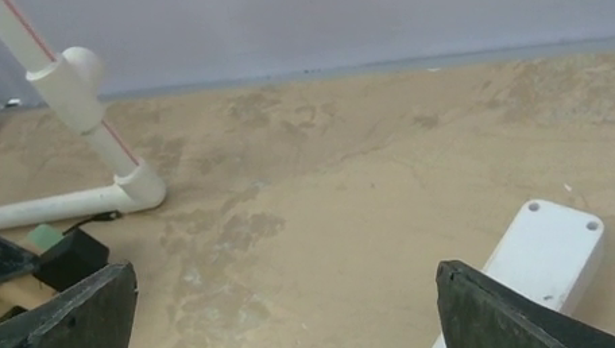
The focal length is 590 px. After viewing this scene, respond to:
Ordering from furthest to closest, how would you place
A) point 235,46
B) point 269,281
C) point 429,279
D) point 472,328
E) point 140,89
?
point 140,89
point 235,46
point 269,281
point 429,279
point 472,328

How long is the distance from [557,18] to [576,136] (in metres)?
0.138

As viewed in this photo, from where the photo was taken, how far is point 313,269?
0.447 meters

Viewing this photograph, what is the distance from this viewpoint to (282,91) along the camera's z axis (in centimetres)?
61.7

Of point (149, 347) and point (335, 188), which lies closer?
point (149, 347)

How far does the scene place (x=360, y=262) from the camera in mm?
435

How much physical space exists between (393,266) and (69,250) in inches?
10.01

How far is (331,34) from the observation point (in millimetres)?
610

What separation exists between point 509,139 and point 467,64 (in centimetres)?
10.7

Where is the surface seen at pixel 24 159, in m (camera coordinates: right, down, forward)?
(-0.363, -0.018, 0.740)

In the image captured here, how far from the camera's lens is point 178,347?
448mm

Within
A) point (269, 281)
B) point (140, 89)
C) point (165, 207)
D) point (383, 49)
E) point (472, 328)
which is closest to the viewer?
point (472, 328)

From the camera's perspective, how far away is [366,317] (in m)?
0.403

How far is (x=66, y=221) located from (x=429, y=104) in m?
0.388

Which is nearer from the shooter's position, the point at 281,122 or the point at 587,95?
the point at 587,95

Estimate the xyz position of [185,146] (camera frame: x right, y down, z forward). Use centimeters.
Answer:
(-13.0, -2.9, 61.9)

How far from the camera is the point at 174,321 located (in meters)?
0.466

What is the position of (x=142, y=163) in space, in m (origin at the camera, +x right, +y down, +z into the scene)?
(-0.153, -0.009, 0.537)

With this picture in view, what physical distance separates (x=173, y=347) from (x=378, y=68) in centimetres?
33.5

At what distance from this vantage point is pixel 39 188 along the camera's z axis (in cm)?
67.8

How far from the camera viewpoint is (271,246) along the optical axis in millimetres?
479

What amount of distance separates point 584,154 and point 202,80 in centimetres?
45.3

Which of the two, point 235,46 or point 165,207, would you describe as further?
point 235,46
